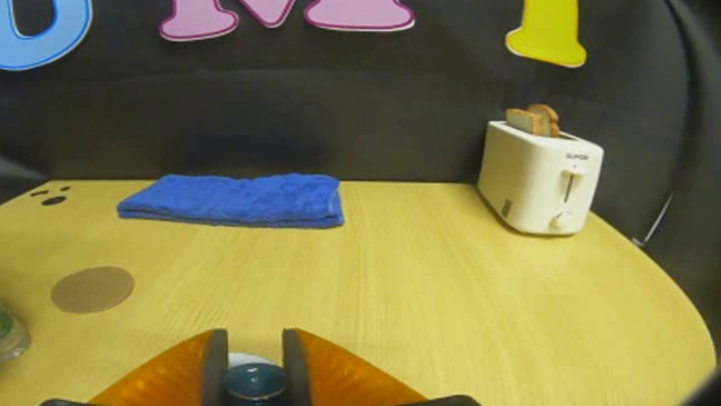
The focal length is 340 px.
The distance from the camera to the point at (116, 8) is 32.2 centimetres.
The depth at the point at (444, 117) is 53.5 centimetres.
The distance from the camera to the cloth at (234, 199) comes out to 48.2 centimetres.
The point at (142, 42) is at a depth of 37.8 centimetres.
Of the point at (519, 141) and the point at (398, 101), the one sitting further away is the point at (398, 101).
